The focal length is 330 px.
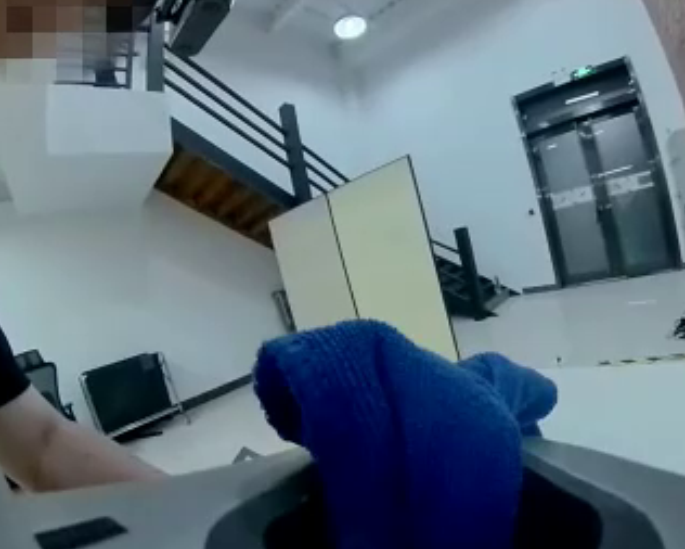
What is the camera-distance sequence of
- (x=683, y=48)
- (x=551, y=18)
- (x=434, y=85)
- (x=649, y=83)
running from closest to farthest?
(x=683, y=48), (x=649, y=83), (x=551, y=18), (x=434, y=85)

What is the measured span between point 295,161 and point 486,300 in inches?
139.16

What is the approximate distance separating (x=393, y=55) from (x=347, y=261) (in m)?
5.315

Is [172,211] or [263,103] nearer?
[172,211]

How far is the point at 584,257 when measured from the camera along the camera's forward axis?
433.6cm

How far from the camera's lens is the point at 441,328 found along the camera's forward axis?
100.01 inches

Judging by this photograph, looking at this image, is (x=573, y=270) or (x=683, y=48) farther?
(x=573, y=270)

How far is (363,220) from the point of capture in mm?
2893

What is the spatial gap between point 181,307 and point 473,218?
483.5 centimetres

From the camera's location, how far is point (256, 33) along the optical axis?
5452mm

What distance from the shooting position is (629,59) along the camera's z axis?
3068mm

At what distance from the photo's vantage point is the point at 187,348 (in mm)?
4361

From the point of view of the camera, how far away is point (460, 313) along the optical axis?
4837 mm

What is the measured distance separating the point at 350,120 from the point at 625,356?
264.79 inches

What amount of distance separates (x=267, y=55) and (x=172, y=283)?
4.353 meters

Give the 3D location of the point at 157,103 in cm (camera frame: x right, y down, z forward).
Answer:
(-191.1, -164.3, 300.9)

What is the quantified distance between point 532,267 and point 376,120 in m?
4.420

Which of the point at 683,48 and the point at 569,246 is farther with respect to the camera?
the point at 569,246

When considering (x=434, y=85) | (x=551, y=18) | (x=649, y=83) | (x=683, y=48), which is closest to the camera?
(x=683, y=48)

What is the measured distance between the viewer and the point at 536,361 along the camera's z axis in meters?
2.437

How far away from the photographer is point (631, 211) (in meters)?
3.643

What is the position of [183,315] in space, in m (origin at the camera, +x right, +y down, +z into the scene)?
(-2.136, 0.536, 4.389)

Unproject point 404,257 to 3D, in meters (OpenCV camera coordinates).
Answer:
(0.499, -0.144, 2.654)
